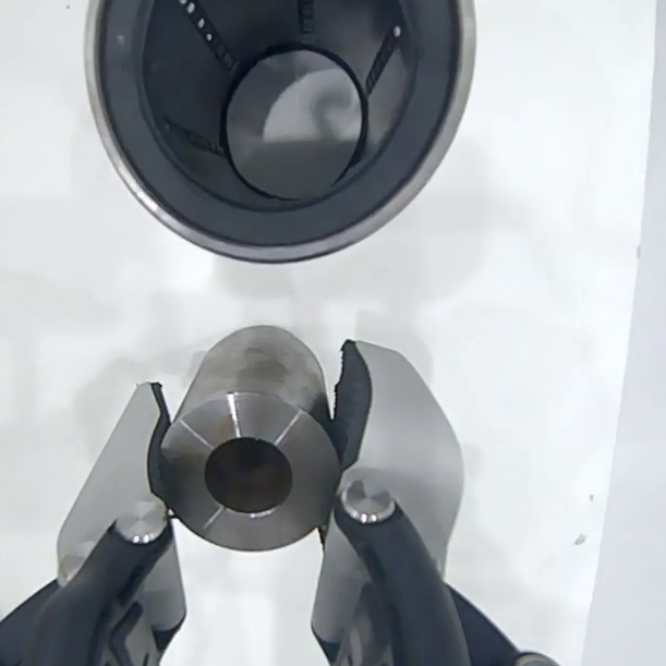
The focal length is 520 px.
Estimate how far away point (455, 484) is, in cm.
9.5
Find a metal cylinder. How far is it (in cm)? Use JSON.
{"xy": [247, 447], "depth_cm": 10.3}
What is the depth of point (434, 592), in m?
0.075
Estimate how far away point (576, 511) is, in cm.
15.4
